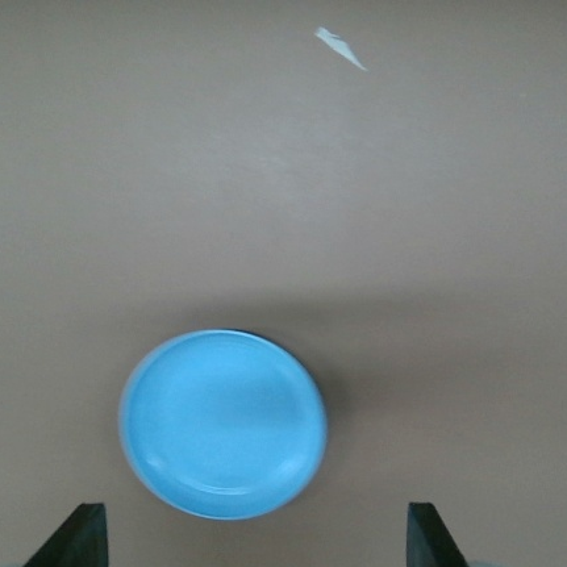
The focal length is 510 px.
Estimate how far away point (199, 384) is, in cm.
50.7
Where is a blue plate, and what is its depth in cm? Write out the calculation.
Location: (224, 424)
Edge pixels: (120, 424), (325, 424)
Size in the image = 325 - 120 = 205 px
True size ≈ 20.0 cm
Depth = focal length * true size / size in the image = 510 * 20.0 / 205 = 49.8 cm
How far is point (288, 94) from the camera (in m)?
0.457
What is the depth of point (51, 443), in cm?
52.7
